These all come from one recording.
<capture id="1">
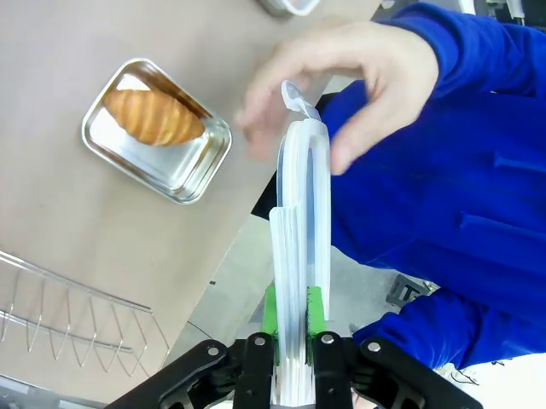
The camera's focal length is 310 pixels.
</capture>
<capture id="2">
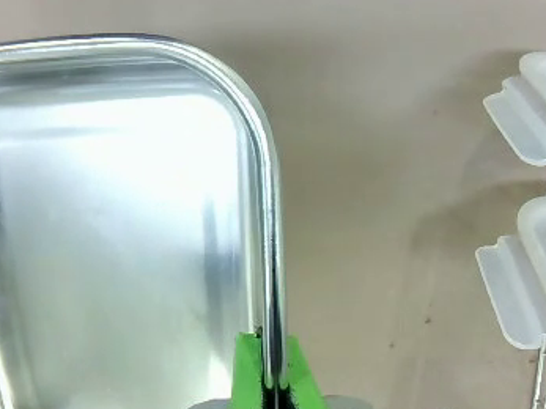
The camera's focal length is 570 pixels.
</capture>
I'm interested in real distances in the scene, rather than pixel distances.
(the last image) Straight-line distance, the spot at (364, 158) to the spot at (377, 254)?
5.6 centimetres
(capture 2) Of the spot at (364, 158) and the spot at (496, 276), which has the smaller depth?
the spot at (496, 276)
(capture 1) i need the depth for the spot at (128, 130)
35.6 centimetres
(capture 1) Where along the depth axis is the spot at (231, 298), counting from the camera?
170.2 centimetres
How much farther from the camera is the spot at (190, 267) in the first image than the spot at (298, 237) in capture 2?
16.9 centimetres
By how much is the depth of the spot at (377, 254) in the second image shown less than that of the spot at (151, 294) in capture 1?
13.1 centimetres
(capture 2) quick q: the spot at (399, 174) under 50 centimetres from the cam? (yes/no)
yes
